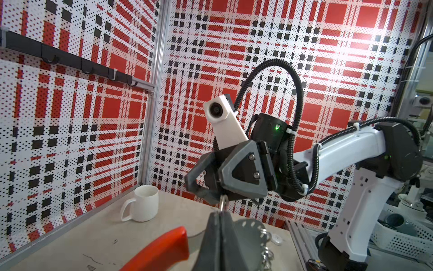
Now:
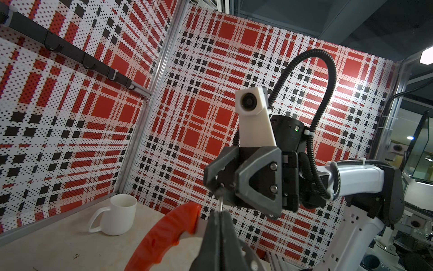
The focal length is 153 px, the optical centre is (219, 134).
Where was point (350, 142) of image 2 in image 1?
[367, 103]
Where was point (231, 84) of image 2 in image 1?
[232, 62]
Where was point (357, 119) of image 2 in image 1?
[375, 76]
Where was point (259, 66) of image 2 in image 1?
[260, 35]
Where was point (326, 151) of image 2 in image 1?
[341, 116]
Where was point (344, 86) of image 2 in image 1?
[358, 40]
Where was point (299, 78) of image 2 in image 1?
[305, 40]
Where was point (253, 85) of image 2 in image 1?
[255, 58]
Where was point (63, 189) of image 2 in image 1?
[93, 187]
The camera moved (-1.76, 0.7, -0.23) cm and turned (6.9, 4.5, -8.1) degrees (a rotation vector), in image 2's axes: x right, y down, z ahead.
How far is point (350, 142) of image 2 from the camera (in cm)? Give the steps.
Same point in image 1: (367, 103)
Lens distortion: small
Corrected for the turn = (367, 103) rotated by (-6.9, -4.5, 8.1) degrees = (346, 142)
Shift in x = 346 - 350 = -4 px, too small to triangulate
Depth by eye: about 66.2 cm
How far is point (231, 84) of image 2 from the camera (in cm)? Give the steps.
Same point in image 1: (232, 62)
Lens distortion: small, but non-square pixels can throw off triangulation
Depth by eye: about 72.4 cm
